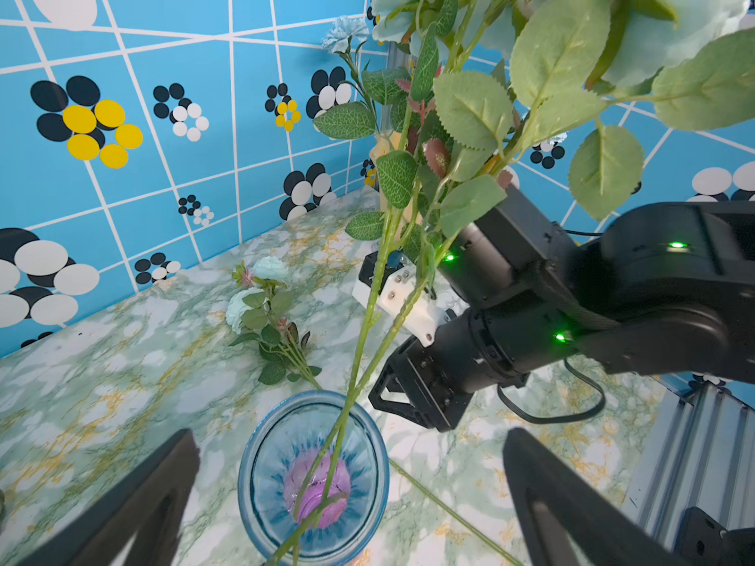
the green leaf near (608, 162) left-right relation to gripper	right
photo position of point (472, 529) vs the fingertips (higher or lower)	lower
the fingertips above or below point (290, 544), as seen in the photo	above
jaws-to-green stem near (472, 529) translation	right by 15.0 cm, then down by 34.0 cm, then forward by 13.9 cm
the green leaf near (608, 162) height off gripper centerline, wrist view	up by 6.0 cm
